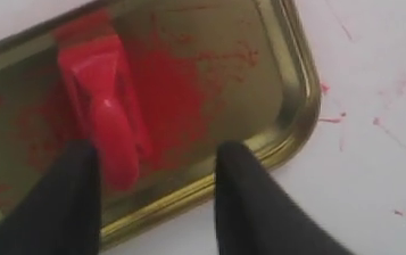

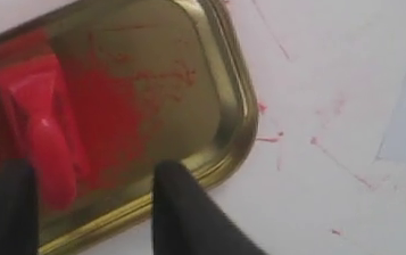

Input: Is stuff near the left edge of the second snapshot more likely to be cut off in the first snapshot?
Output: no
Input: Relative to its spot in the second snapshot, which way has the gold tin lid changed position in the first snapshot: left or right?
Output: right
